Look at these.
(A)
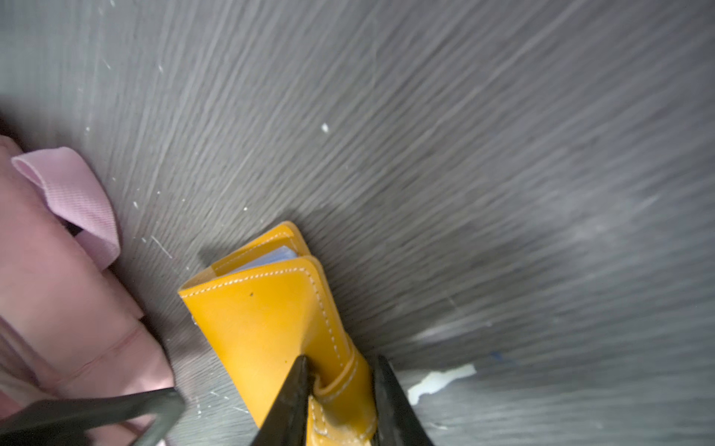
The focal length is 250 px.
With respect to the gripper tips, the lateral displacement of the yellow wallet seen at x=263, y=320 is 0.028 m to the left.
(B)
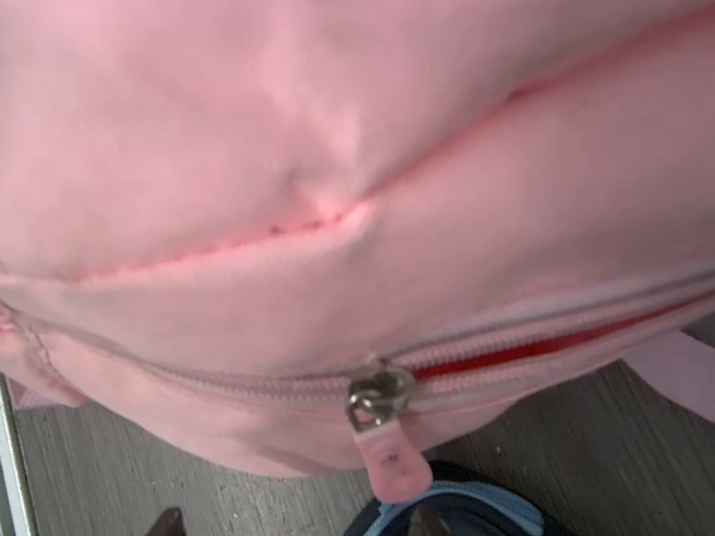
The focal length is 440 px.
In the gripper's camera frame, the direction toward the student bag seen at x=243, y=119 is up.
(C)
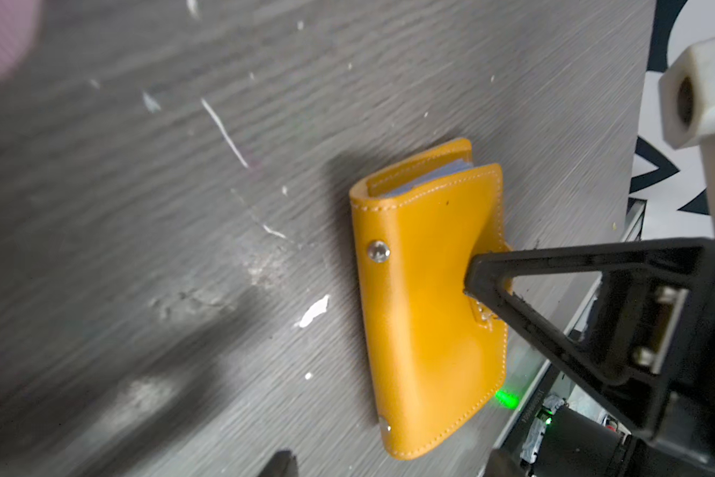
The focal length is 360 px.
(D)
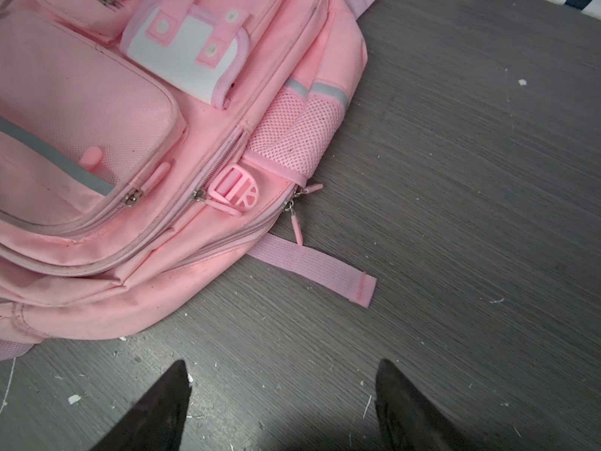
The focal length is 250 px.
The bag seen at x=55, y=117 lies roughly 0.252 m from the fingertips.
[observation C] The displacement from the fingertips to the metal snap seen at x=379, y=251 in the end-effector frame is 0.001 m to the left, 0.042 m up and 0.041 m forward.
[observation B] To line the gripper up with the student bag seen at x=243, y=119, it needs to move 0.007 m to the left.
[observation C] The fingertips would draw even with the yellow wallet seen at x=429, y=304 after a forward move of 0.050 m.
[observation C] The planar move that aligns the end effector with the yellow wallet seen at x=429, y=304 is 0.017 m to the right and 0.018 m up.
